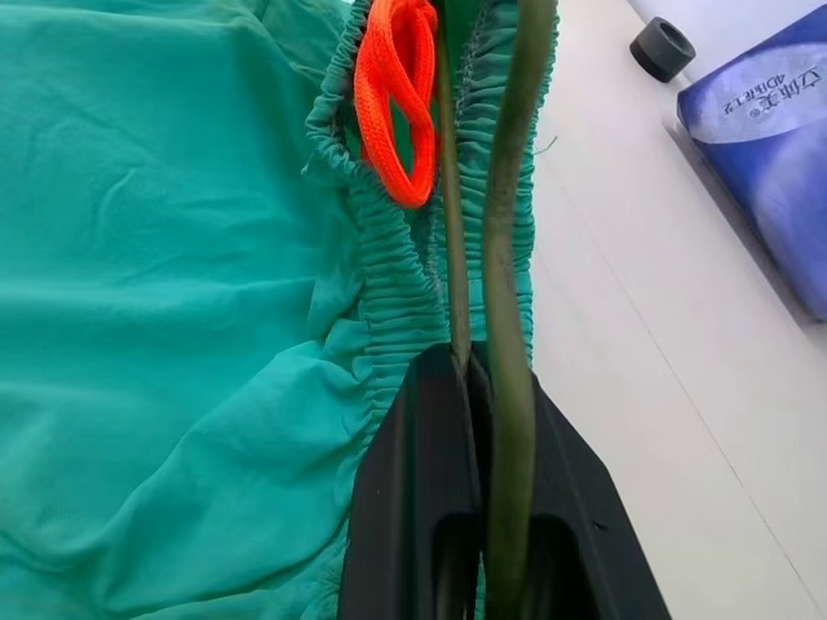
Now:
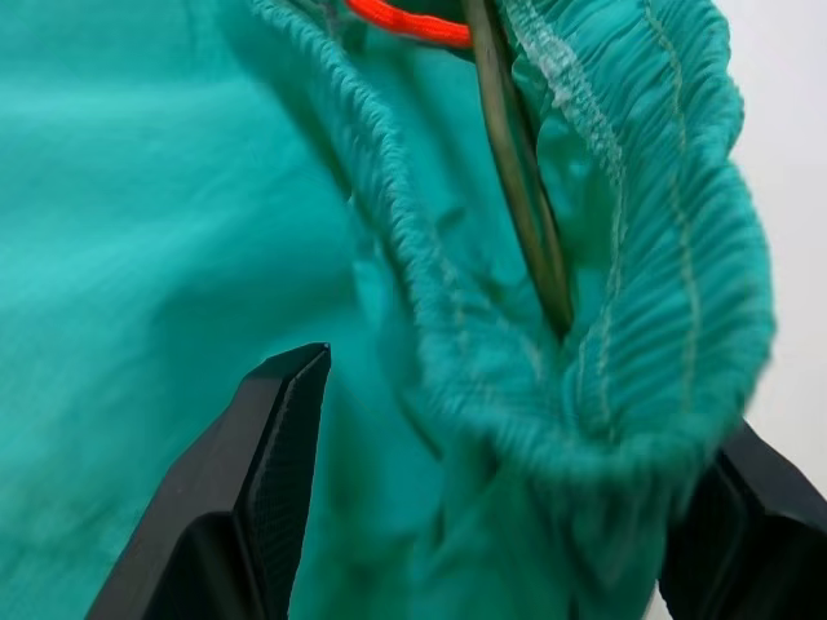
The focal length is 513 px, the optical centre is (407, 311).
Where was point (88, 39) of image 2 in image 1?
[20, 260]
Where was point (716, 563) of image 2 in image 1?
on the gripper
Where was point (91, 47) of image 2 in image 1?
[21, 266]
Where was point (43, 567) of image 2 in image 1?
out of view
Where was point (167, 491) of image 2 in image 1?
on the gripper
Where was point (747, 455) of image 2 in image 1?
on the gripper
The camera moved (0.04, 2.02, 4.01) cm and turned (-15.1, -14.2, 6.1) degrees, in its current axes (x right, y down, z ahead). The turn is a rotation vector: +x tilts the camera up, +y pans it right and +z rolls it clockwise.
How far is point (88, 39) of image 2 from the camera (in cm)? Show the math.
Match in image 1: (20, 260)
Lens distortion: small
Corrected for the turn = (20, 260) rotated by (15.1, 14.2, -6.1) degrees = (169, 166)
Disparity in y = 166 − 39 = 127 px
Pixels from centre = 166 − 311 = -145 px
Depth = (focal length × move down − pixels from centre × move ahead) ÷ disparity = (513 × 2.02 − (-145) × 4.01) ÷ 127 = (1036.26 − (-581.45)) ÷ 127 = 1617.71 ÷ 127 = 12.7 cm
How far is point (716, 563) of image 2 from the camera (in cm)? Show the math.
Match in image 1: it moves with the camera, so can't triangulate
Depth ≈ 6.6 cm
